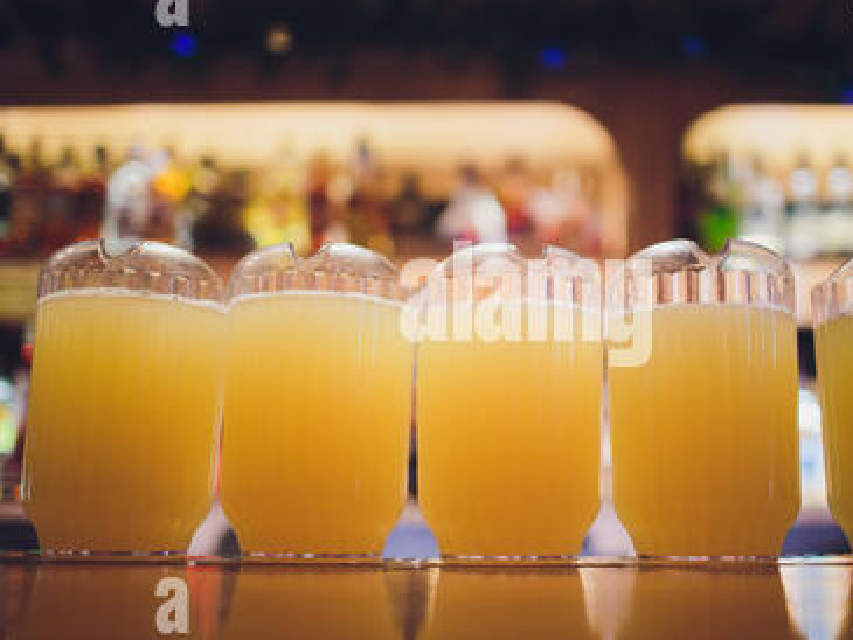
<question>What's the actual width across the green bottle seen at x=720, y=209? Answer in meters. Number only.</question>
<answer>0.070</answer>
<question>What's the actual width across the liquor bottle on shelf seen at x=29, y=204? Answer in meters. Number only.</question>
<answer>0.081</answer>
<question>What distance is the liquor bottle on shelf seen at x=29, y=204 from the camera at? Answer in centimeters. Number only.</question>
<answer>337.4</answer>
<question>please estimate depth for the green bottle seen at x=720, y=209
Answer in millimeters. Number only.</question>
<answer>3366</answer>
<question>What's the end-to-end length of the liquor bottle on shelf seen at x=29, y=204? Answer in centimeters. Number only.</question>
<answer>28.4</answer>
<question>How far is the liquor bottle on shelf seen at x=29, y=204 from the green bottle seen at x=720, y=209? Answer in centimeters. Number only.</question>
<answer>170.4</answer>
